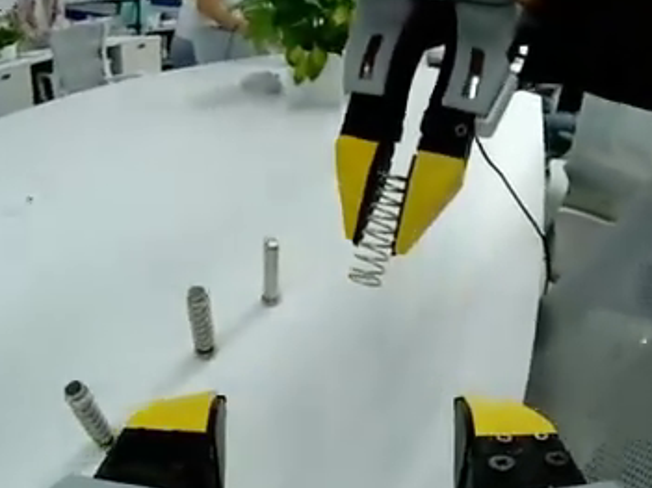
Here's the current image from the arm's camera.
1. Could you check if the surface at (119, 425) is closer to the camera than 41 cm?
yes
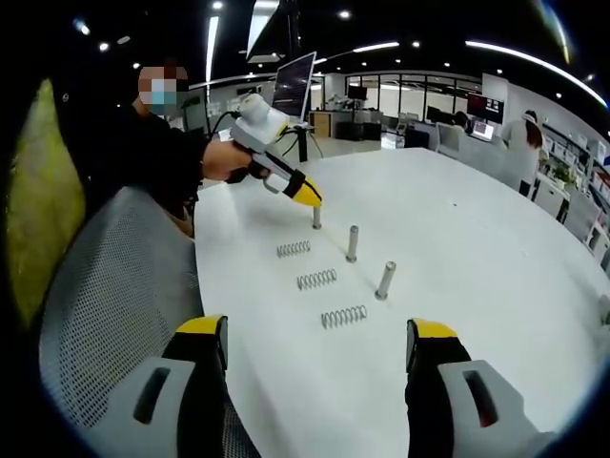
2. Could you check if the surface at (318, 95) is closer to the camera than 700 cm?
yes
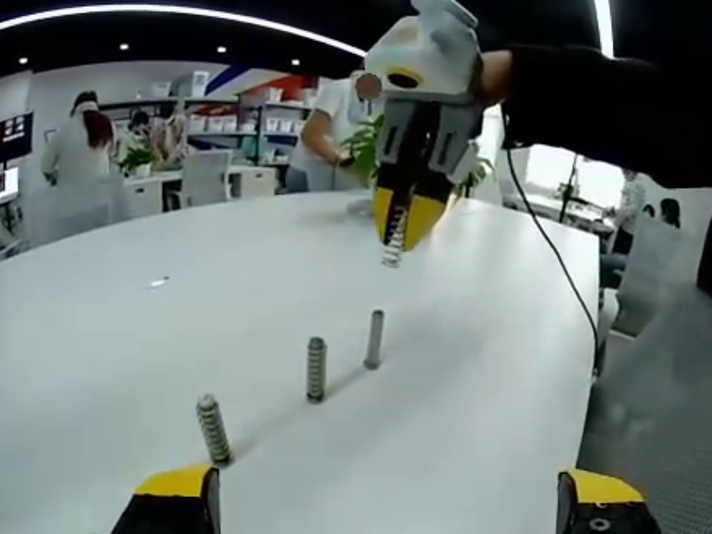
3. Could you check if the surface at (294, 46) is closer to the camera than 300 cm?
no
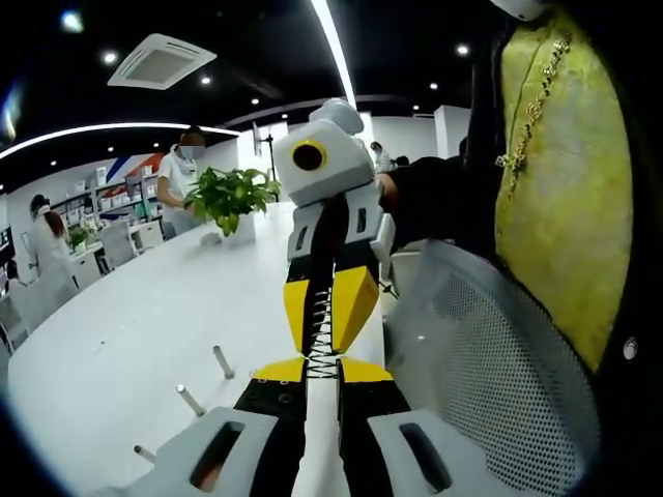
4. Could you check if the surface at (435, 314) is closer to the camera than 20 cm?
no
